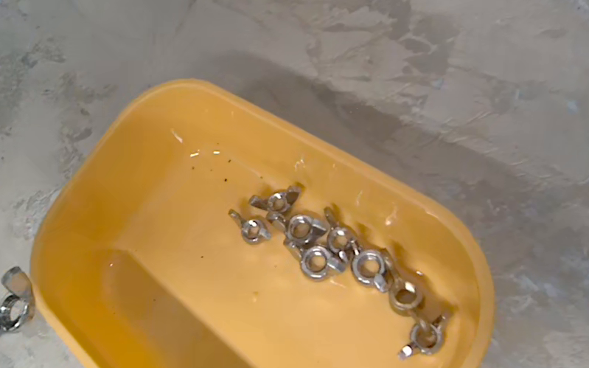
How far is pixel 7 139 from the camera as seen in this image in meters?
0.44

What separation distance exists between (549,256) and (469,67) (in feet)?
0.41

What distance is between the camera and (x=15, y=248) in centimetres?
38.8

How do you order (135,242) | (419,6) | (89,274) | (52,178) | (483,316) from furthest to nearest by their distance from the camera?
(52,178) > (419,6) > (135,242) > (89,274) > (483,316)

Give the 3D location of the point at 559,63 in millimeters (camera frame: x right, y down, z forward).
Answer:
(158, -67, 334)

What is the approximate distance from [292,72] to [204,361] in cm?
20.7

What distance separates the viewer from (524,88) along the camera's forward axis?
332 mm

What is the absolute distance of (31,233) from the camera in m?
0.39

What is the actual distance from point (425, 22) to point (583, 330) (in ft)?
0.69

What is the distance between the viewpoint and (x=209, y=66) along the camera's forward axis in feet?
1.36

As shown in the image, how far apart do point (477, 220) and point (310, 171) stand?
0.10 meters

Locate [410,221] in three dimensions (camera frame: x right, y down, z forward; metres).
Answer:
(0.057, 0.019, 0.264)

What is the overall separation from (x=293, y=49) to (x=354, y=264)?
17.4 cm

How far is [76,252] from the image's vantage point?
316 millimetres

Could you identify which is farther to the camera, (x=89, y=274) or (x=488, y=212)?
(x=89, y=274)

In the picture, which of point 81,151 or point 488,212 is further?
point 81,151

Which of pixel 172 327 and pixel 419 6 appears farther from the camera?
pixel 419 6

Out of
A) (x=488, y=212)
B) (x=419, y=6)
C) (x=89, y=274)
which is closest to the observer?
(x=488, y=212)

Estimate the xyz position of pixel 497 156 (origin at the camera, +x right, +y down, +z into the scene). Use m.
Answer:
(0.118, -0.014, 0.318)

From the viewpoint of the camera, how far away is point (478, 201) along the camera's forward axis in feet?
1.01

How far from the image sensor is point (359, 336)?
0.29 metres

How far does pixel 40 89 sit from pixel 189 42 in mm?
159

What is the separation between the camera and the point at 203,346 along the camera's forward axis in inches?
12.15
